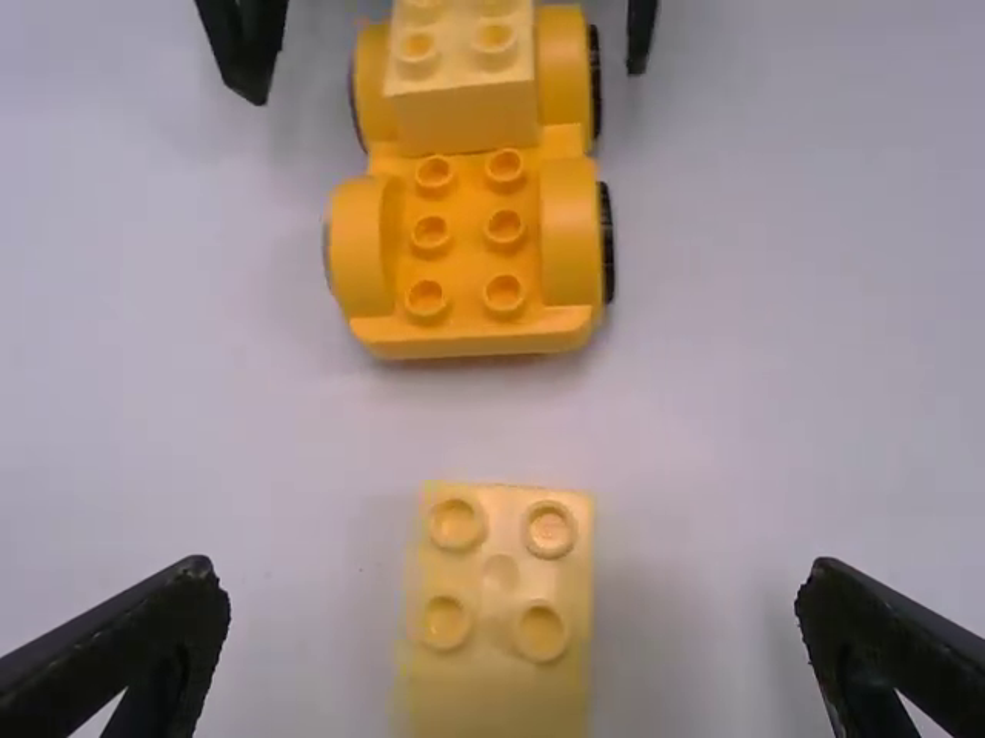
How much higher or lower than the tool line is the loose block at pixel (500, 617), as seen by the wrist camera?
0.3 in down
